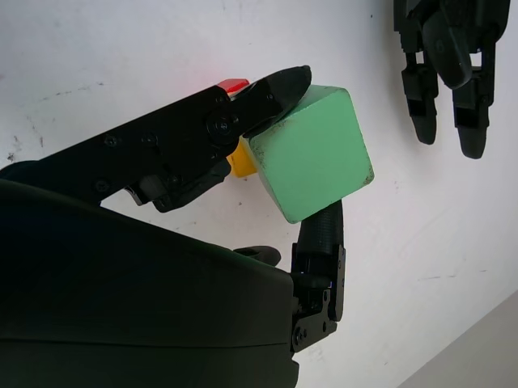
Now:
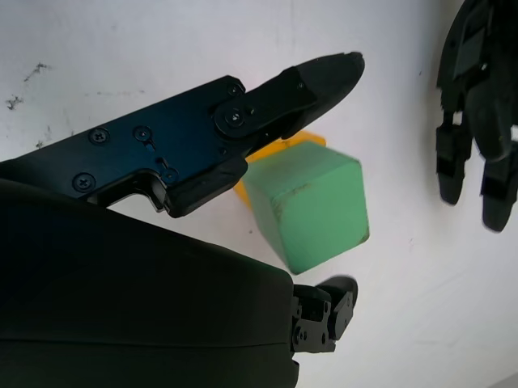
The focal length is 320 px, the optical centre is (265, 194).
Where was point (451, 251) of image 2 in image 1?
[437, 190]
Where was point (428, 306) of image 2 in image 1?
[425, 247]
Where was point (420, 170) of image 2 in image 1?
[393, 116]
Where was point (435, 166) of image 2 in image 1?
[407, 109]
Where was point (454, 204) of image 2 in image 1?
[432, 142]
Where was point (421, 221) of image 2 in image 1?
[403, 165]
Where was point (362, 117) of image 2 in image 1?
[326, 72]
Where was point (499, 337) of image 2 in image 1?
[496, 264]
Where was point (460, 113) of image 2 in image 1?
[420, 51]
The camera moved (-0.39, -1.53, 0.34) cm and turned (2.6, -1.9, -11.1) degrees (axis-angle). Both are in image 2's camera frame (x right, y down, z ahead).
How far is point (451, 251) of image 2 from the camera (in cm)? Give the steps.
In image 1: (437, 190)
Lens distortion: small
Corrected for the turn = (437, 190) rotated by (-2.6, 1.9, 11.1) degrees = (447, 239)
Disparity in y = 239 - 251 = -12 px
Pixels from centre = 239 - 194 = 45 px
Depth = (focal length * move down - pixels from centre * move ahead) / disparity = (320 * (-1.53) - 45 * 0.34) / (-12) = (-489.6 - 15.3) / (-12) = -504.9 / (-12) = 42.1 cm
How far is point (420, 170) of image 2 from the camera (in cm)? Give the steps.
In image 1: (393, 116)
Lens distortion: small
Corrected for the turn = (393, 116) rotated by (-2.6, 1.9, 11.1) degrees = (416, 157)
Disparity in y = 157 - 170 = -13 px
Pixels from centre = 157 - 194 = -37 px
Depth = (focal length * move down - pixels from centre * move ahead) / disparity = (320 * (-1.53) - (-37) * 0.34) / (-13) = (-489.6 - (-12.58)) / (-13) = -477.02 / (-13) = 36.7 cm
